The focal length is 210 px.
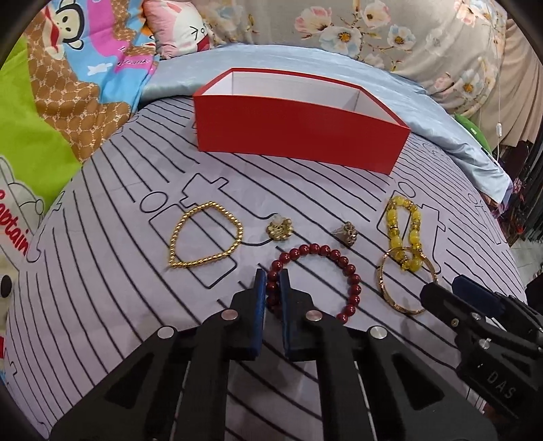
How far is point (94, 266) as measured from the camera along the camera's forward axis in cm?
11.2

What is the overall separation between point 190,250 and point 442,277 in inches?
8.36

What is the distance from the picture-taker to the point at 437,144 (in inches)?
14.00

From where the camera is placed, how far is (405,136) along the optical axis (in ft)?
0.581

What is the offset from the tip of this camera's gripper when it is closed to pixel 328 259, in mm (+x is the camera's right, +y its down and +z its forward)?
(41, -7, 12)

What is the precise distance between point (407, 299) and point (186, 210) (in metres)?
0.185

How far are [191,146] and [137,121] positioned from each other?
15.5 cm

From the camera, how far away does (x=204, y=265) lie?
0.129 m

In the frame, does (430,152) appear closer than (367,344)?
No

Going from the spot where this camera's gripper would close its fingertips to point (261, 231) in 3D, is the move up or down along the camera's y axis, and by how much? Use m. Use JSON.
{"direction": "up", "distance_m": 0.026}

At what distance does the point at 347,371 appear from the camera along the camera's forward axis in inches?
1.87

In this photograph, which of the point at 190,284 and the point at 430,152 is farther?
the point at 430,152

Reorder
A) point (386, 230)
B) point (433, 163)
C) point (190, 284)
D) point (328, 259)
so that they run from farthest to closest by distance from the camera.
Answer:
point (433, 163)
point (386, 230)
point (328, 259)
point (190, 284)

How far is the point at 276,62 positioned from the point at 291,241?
59.3cm

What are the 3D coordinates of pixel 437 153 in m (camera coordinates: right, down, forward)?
(0.333, -0.135, 0.306)

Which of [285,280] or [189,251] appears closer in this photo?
[285,280]

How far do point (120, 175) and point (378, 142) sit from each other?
0.895 feet

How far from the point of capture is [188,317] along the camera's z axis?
10.6 cm

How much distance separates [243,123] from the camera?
0.603 feet

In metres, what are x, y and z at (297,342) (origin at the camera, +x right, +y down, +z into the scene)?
(0.010, 0.045, 0.066)

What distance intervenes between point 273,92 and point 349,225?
280 mm

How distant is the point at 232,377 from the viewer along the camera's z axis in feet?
0.290

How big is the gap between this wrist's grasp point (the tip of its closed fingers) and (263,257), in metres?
0.014

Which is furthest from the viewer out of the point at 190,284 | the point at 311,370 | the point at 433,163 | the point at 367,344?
the point at 433,163

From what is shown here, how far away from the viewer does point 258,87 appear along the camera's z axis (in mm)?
302

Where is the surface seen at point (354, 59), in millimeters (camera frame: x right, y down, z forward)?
(447, -871, 812)

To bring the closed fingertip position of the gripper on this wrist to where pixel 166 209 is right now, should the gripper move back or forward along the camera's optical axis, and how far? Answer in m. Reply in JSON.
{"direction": "forward", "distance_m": 0.023}
